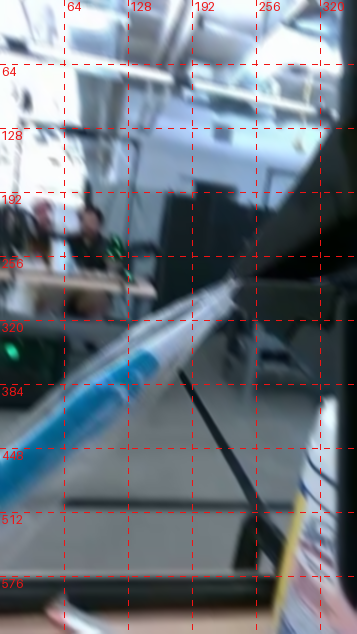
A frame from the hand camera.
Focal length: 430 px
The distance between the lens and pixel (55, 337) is 280 centimetres.
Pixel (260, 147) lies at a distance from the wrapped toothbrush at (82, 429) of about 507 centimetres.
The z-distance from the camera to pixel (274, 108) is 424 centimetres.
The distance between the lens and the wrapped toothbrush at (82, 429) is 9 centimetres.
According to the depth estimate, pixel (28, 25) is 362 centimetres from the camera.
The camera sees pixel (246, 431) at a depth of 295 centimetres.
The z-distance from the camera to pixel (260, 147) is 472 centimetres.
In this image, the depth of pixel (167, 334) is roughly 10 centimetres.
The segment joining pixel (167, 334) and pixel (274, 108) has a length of 472 centimetres.
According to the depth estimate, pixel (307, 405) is 360 centimetres from the camera.
